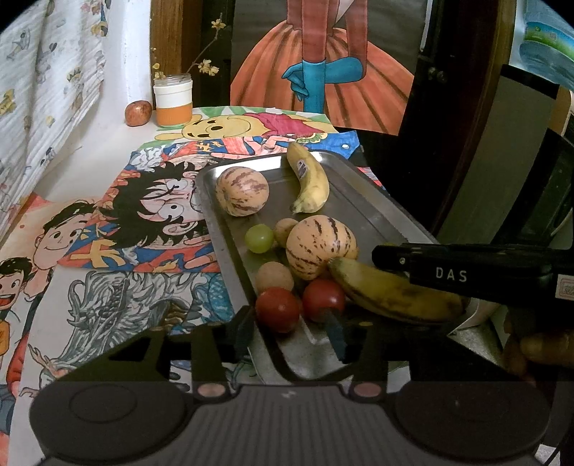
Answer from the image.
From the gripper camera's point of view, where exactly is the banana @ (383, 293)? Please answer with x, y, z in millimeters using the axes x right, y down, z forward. (66, 32, 176)
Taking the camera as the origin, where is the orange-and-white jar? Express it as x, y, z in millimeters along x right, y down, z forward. (-235, -314, 430)
